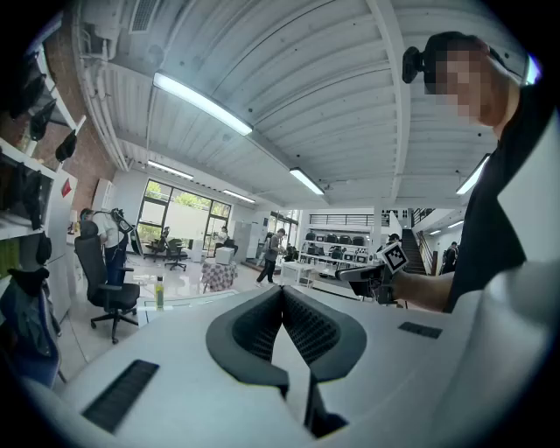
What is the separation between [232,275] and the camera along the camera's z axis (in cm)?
239.4

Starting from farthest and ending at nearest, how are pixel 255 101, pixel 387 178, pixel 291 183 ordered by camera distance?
pixel 291 183
pixel 387 178
pixel 255 101

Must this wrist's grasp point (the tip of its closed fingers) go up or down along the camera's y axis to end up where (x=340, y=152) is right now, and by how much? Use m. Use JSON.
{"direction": "up", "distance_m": 1.318}

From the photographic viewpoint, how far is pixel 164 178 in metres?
3.689

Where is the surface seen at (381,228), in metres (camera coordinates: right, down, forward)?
(2.850, 0.183, 3.318)

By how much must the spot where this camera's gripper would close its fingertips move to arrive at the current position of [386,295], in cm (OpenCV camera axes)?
(25.6, 13.2, 15.0)

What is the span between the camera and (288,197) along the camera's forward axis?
495.0 cm

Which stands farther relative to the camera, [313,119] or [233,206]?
[233,206]

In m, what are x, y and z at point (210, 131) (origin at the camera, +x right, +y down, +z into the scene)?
(-1.274, -1.609, 1.898)

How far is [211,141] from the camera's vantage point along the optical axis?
7.110 feet

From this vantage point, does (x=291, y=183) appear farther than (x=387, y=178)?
Yes

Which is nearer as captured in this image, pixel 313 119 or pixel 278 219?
pixel 313 119

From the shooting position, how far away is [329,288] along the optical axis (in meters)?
3.669

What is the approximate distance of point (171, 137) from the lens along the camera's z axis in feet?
6.402

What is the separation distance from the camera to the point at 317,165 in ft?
8.826

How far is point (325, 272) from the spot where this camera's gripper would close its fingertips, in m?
4.085

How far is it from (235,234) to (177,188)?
3.109m

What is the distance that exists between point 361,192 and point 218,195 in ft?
18.160

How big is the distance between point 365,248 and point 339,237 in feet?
2.617

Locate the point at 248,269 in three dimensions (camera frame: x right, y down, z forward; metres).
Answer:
(-1.415, 1.965, 5.305)

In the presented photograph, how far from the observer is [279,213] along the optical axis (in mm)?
5995

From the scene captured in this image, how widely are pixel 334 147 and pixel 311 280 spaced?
317.0cm

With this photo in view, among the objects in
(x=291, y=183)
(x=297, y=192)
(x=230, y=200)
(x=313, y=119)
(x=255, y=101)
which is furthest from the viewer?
(x=230, y=200)

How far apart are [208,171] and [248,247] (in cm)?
401.3

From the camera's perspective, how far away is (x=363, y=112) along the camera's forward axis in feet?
4.014

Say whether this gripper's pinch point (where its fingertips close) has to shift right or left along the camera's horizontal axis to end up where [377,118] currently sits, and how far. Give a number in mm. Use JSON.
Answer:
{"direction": "right", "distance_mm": 1231}

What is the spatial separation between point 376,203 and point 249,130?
3.953 metres
